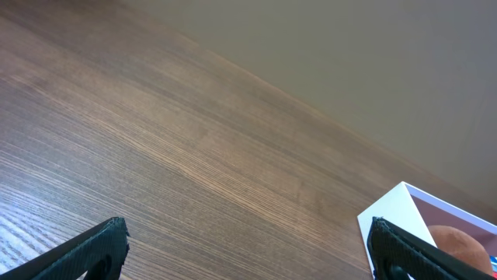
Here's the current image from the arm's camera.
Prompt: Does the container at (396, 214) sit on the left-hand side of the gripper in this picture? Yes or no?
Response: No

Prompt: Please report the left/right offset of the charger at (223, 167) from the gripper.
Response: I can't answer that: there isn't a charger in the photo.

